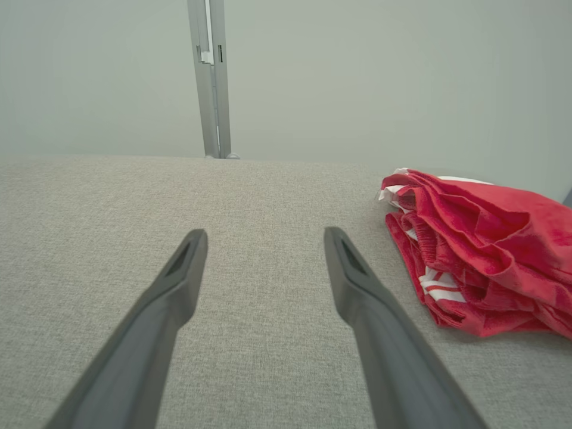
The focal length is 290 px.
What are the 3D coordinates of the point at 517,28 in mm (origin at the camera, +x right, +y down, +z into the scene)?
(488, -392, 641)

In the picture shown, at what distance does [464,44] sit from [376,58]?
186 millimetres

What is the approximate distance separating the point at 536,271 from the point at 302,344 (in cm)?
15.5

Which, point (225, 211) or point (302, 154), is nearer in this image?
point (225, 211)

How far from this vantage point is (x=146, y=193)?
1.131ft

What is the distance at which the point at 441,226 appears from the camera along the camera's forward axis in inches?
8.79

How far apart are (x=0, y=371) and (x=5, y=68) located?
0.857 metres

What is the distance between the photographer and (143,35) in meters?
0.629

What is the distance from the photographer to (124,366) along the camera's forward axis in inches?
2.26

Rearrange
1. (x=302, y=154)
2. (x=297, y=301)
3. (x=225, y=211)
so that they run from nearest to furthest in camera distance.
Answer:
(x=297, y=301) → (x=225, y=211) → (x=302, y=154)

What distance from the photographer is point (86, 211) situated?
0.997ft

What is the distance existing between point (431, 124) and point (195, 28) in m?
0.601

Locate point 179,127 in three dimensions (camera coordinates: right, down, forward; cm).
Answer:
(-28.0, -23.0, 74.8)

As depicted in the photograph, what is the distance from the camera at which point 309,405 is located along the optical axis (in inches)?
6.94

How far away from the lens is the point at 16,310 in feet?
0.658

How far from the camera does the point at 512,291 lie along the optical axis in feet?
0.655

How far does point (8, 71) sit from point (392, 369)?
101.8 cm

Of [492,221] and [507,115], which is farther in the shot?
[507,115]

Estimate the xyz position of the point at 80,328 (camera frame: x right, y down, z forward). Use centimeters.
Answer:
(-14.7, 8.3, 19.5)

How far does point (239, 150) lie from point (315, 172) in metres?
0.418

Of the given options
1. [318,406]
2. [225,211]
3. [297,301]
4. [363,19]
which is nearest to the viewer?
[318,406]

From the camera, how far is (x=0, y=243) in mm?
253

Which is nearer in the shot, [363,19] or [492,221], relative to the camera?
[492,221]
